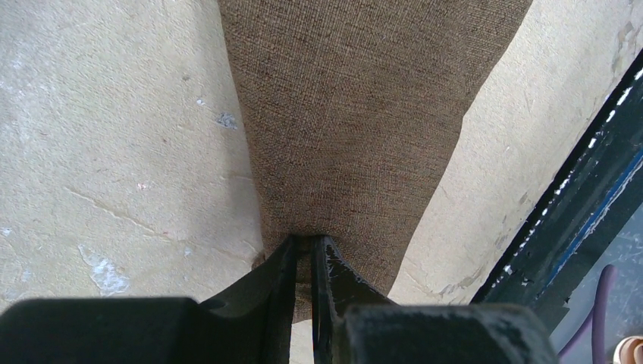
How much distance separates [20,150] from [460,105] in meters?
0.168

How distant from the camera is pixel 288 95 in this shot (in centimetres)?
11.2

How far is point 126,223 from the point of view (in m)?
0.136

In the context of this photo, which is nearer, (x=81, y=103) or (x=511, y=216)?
(x=81, y=103)

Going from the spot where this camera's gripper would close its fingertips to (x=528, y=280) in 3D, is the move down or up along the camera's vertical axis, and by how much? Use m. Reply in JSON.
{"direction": "down", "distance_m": 0.054}

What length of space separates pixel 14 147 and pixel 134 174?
0.037 metres

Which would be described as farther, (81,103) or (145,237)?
(145,237)

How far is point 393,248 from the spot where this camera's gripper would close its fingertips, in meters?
0.041

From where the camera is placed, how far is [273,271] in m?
0.101

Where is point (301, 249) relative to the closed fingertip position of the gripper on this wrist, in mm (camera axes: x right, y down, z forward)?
(-3, 2, -11)

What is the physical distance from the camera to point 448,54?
0.122 meters

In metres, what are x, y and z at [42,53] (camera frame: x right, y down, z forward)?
(-0.092, -0.043, 0.105)

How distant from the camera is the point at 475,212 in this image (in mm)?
217

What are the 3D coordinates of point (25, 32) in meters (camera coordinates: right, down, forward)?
(-0.094, -0.048, 0.101)

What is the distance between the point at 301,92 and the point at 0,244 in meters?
0.128

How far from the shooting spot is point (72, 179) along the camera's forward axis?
122mm

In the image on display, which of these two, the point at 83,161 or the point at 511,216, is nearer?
the point at 83,161

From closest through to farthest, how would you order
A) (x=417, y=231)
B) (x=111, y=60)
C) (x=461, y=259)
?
(x=111, y=60), (x=417, y=231), (x=461, y=259)

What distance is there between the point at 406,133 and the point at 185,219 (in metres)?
0.102

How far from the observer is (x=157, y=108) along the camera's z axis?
0.404 feet

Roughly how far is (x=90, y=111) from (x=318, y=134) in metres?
0.082

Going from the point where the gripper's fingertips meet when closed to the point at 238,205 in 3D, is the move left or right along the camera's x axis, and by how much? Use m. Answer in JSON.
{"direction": "left", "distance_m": 0.033}

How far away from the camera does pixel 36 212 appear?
0.401 feet

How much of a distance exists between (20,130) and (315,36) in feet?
0.346

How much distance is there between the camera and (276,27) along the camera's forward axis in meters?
0.104

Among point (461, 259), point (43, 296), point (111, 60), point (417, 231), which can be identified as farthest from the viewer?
point (461, 259)

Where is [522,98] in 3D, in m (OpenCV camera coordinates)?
(0.116, -0.051, 0.191)
